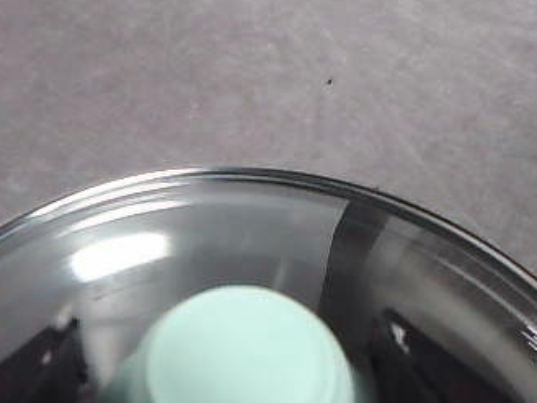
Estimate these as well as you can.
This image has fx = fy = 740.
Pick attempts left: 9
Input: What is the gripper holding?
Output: It isn't clear from this view whether the gripper is holding anything.
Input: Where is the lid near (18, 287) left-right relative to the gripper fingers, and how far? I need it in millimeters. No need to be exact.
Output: 48 mm to the left
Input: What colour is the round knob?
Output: The round knob is pale mint green.
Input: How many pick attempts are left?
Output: 9 attempts left
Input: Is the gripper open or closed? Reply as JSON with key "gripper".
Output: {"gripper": "unclear"}
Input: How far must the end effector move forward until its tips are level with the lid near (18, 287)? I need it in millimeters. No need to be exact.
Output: Approx. 42 mm
